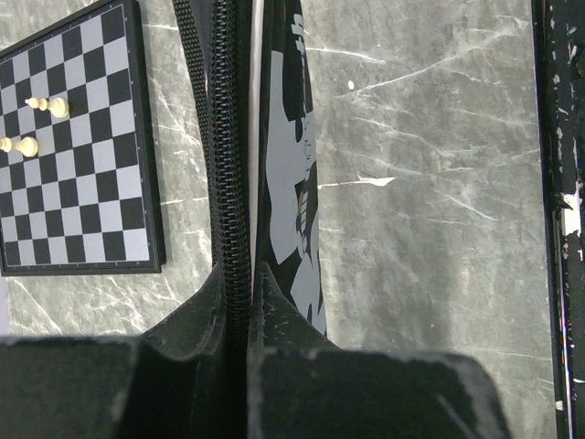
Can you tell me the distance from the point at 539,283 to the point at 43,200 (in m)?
0.55

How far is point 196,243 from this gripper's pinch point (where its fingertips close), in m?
0.29

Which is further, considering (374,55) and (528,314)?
(374,55)

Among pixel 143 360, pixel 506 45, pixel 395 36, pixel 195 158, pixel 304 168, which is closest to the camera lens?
pixel 143 360

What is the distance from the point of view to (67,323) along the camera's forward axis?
1.729ft

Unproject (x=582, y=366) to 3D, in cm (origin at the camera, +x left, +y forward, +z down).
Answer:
(-20.6, 29.3, 10.5)

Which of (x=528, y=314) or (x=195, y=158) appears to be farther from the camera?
(x=195, y=158)

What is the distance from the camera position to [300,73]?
0.561ft

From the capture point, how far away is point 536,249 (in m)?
0.30

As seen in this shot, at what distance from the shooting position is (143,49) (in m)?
0.43

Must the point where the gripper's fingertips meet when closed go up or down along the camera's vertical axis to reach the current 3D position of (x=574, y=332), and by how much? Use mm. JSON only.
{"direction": "down", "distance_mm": 62}

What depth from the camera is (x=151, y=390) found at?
0.04m

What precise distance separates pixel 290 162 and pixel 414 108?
21.1cm

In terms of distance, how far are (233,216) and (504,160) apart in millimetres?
277

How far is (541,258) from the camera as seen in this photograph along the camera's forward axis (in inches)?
11.83

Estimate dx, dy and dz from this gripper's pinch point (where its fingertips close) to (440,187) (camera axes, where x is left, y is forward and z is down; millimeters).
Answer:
(-134, 176, -44)

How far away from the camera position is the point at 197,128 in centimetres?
41.7

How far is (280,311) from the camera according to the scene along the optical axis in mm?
94

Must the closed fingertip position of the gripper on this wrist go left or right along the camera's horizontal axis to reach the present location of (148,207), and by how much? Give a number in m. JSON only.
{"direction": "left", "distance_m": 0.143}

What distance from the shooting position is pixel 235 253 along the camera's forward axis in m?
0.09

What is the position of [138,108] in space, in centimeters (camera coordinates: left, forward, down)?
(17.0, 42.3, -12.2)

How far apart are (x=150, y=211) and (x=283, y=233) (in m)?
0.32

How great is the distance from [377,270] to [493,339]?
102mm

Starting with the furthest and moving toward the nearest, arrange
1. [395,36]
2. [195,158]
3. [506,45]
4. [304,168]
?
1. [195,158]
2. [395,36]
3. [506,45]
4. [304,168]

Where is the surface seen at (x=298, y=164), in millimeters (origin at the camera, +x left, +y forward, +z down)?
(-2, 167, -23)

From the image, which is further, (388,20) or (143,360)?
(388,20)

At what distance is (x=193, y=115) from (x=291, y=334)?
14.91 inches
